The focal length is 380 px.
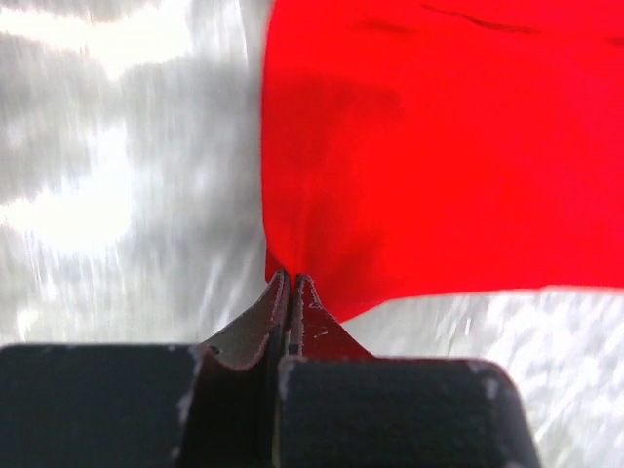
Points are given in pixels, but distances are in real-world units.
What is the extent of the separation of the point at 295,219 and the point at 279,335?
0.303 ft

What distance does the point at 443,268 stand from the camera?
0.208 m

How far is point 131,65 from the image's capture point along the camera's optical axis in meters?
0.138

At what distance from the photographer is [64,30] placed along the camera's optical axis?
129mm

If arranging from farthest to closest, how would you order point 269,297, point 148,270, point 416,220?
point 416,220 → point 148,270 → point 269,297

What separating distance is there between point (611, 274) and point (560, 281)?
39 mm

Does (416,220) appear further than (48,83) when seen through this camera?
Yes

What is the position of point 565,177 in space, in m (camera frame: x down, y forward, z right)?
(-0.031, 0.200, 0.135)

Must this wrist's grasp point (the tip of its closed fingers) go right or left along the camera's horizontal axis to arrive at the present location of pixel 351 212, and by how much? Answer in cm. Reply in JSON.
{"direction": "right", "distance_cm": 2.5}

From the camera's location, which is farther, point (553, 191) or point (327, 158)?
point (553, 191)

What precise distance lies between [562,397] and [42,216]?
1.185 ft

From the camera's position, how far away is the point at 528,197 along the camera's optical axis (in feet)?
0.657

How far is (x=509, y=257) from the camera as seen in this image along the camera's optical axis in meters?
0.215

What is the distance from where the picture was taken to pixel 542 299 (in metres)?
0.248

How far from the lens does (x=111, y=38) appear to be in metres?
0.133

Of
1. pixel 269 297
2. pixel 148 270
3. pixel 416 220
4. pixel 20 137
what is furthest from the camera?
pixel 416 220

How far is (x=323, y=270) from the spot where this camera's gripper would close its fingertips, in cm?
3.7

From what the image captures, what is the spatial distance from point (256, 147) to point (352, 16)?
0.065 meters

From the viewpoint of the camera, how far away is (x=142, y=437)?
0.029 metres

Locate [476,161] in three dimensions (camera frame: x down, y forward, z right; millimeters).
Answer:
(-37, 186, 81)

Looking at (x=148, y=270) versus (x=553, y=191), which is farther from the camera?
(x=553, y=191)

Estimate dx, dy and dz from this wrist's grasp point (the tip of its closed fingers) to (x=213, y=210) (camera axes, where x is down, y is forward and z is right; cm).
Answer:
(-2.9, 1.6, -3.6)

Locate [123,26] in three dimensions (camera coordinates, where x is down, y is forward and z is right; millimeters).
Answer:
(-74, 133, -66)

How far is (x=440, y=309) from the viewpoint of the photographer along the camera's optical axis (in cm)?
22.4

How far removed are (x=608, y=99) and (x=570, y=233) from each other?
73mm

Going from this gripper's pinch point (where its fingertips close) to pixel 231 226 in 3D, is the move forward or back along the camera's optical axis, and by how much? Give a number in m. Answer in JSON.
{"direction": "forward", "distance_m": 0.021}

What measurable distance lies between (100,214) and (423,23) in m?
0.154
